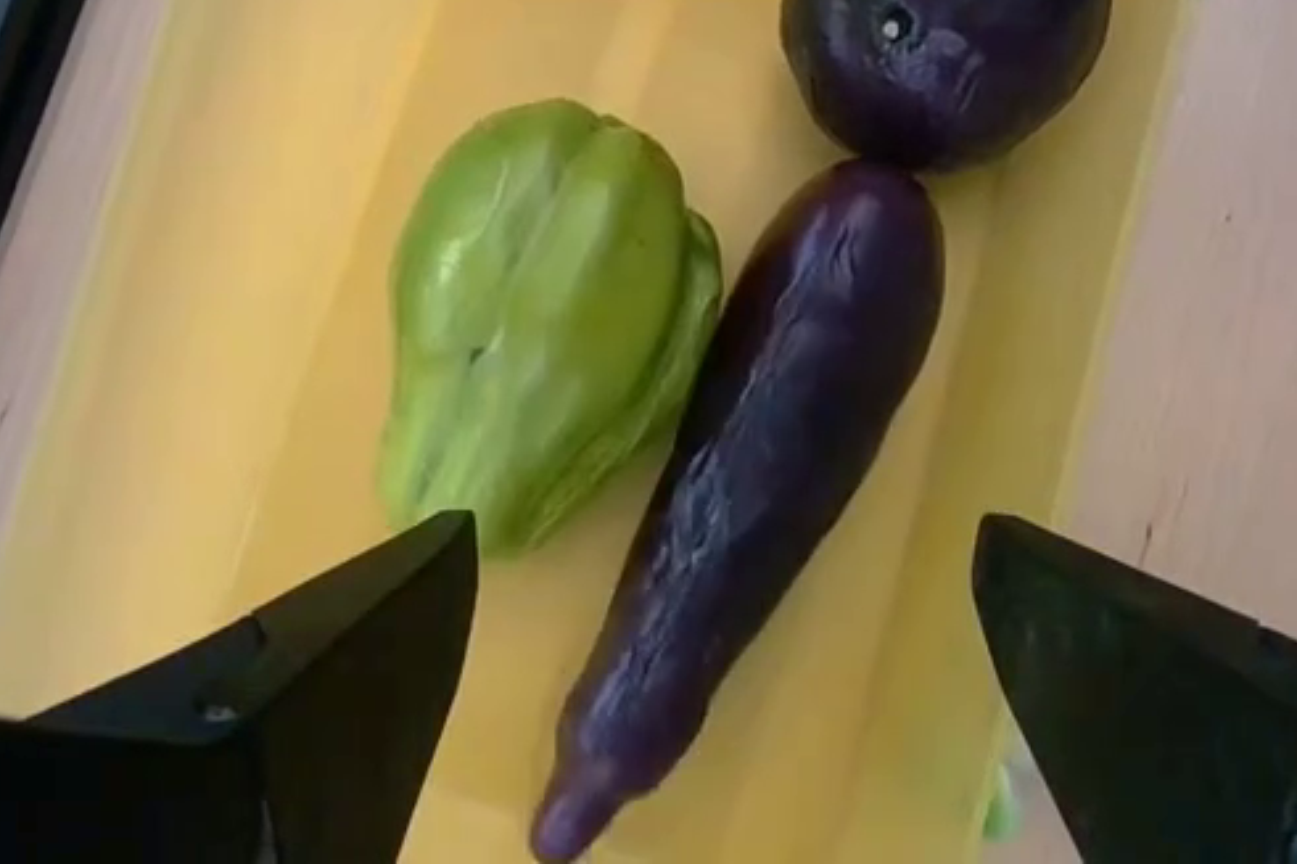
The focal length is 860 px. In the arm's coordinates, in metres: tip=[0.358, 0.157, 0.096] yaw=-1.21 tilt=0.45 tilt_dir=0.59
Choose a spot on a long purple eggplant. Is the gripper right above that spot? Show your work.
Long purple eggplant: pixel (770, 479)
Where the gripper would land: (744, 519)
Offset right in the picture ≈ 0.005 m
Offset up in the picture ≈ 0.009 m
Picture right, in the arm's axes = (cos(yaw), sin(yaw)) = (cos(-1.21), sin(-1.21)) = (0.353, -0.936)
Picture up, in the arm's axes = (-sin(yaw), cos(yaw)) = (0.936, 0.353)
Move = offset right × picture right + offset up × picture up = 0.005 × (0.353, -0.936) + 0.009 × (0.936, 0.353) = (0.010, -0.002) m
Target = tip + move = (0.358, 0.157) + (0.010, -0.002) = (0.368, 0.155) m
Distance to move = √(0.010² + (-0.002)²) = 0.010 m
Lined up (within 0.02 m)? 0.010 < 0.02, so yes
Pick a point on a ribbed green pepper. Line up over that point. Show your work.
Ribbed green pepper: pixel (548, 310)
Where the gripper would land: (744, 519)
Offset right in the picture ≈ -0.036 m
Offset up in the picture ≈ 0.040 m
Picture right, in the arm's axes = (cos(yaw), sin(yaw)) = (cos(-1.21), sin(-1.21)) = (0.353, -0.936)
Picture up, in the arm's axes = (-sin(yaw), cos(yaw)) = (0.936, 0.353)
Move = offset right × picture right + offset up × picture up = -0.036 × (0.353, -0.936) + 0.040 × (0.936, 0.353) = (0.025, 0.048) m
Target = tip + move = (0.358, 0.157) + (0.025, 0.048) = (0.383, 0.205) m
Distance to move = √(0.025² + 0.048²) = 0.054 m
Lined up before moving (within 0.02 m)? 0.054 ≥ 0.02, so no
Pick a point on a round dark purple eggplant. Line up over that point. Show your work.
Round dark purple eggplant: pixel (946, 27)
Where the gripper would land: (744, 519)
Offset right in the picture ≈ 0.040 m
Offset up in the picture ≈ 0.096 m
Picture right, in the arm's axes = (cos(yaw), sin(yaw)) = (cos(-1.21), sin(-1.21)) = (0.353, -0.936)
Picture up, in the arm's axes = (-sin(yaw), cos(yaw)) = (0.936, 0.353)
Move = offset right × picture right + offset up × picture up = 0.040 × (0.353, -0.936) + 0.096 × (0.936, 0.353) = (0.104, -0.004) m
Target = tip + move = (0.358, 0.157) + (0.104, -0.004) = (0.462, 0.153) m
Distance to move = √(0.104² + (-0.004)²) = 0.104 m
Lined up before moving (within 0.02 m)? 0.104 ≥ 0.02, so no
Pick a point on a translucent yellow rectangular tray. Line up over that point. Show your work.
Translucent yellow rectangular tray: pixel (204, 310)
Where the gripper would land: (744, 519)
Offset right in the picture ≈ -0.145 m
Offset up in the picture ≈ 0.054 m
Picture right, in the arm's axes = (cos(yaw), sin(yaw)) = (cos(-1.21), sin(-1.21)) = (0.353, -0.936)
Picture up, in the arm's axes = (-sin(yaw), cos(yaw)) = (0.936, 0.353)
Move = offset right × picture right + offset up × picture up = -0.145 × (0.353, -0.936) + 0.054 × (0.936, 0.353) = (-0.001, 0.155) m
Target = tip + move = (0.358, 0.157) + (-0.001, 0.155) = (0.357, 0.312) m
Distance to move = √((-0.001)² + 0.155²) = 0.155 m
Lined up before moving (within 0.02 m)? 0.155 ≥ 0.02, so no
